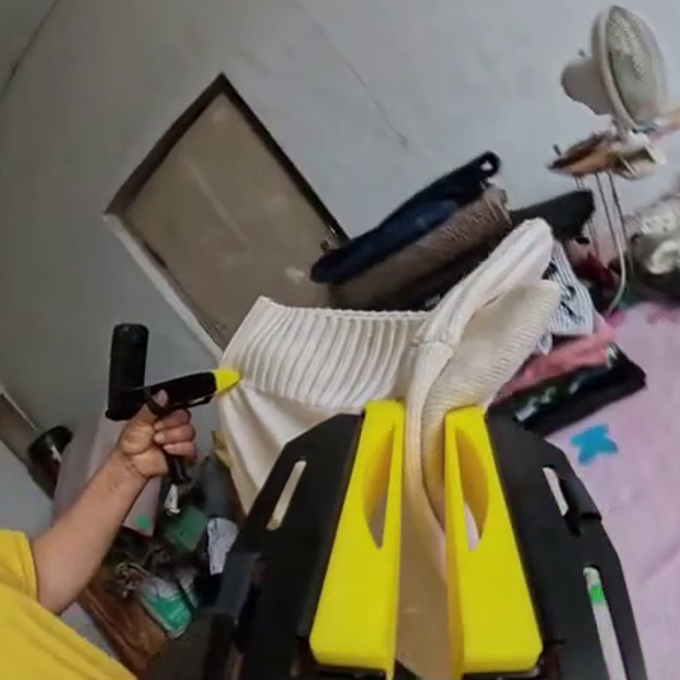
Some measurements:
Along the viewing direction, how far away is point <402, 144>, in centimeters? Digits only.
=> 150.5
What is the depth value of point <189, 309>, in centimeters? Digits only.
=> 208.8
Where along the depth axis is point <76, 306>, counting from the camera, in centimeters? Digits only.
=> 230.1
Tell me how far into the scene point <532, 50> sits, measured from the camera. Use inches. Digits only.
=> 48.0
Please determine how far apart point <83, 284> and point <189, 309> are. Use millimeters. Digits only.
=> 734
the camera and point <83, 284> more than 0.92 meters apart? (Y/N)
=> Y
